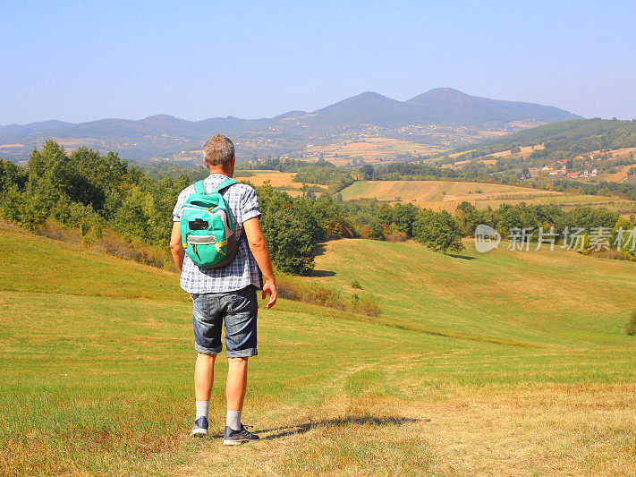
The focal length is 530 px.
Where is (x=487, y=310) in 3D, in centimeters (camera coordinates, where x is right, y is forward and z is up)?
(2261, 7082, -966)

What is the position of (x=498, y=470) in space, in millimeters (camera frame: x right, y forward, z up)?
(1698, 5002, -2179)

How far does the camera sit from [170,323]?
92.3 ft

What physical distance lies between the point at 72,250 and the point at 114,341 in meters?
31.5

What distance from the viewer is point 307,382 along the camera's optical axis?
11.8 metres

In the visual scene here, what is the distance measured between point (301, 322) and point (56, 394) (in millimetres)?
25431

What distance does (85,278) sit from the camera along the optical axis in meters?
38.8

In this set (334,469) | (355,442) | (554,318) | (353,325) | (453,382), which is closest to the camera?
(334,469)

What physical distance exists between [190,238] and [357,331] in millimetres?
29083

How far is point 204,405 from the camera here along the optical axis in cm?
583

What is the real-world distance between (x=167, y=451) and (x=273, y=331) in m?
24.3

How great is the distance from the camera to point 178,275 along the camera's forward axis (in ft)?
180

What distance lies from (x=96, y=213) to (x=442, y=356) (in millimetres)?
68441

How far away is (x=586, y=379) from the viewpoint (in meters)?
11.5

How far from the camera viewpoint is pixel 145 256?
63657 millimetres

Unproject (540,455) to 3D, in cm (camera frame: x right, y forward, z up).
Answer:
(225, 537, -219)

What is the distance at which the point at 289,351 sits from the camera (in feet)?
76.3

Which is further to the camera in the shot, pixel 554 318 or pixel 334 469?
pixel 554 318

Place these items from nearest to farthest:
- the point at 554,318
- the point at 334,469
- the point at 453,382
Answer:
the point at 334,469 < the point at 453,382 < the point at 554,318

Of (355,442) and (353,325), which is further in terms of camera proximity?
(353,325)

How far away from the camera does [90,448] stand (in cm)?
518

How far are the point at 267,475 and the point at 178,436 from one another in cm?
156

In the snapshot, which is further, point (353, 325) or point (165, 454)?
point (353, 325)
